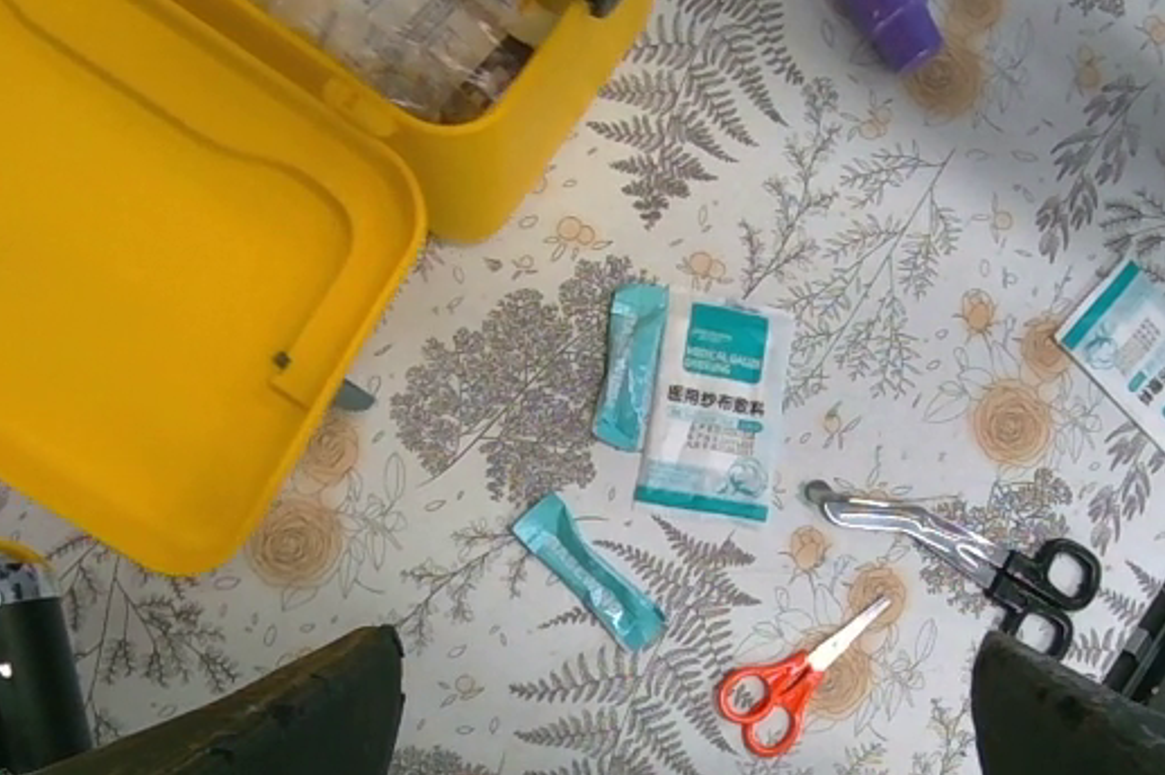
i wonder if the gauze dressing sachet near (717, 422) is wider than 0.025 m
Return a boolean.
true

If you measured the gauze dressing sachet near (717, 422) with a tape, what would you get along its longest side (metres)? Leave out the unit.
0.095

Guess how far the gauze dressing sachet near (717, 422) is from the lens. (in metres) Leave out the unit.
0.432

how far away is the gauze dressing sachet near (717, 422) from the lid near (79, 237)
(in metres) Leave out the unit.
0.249

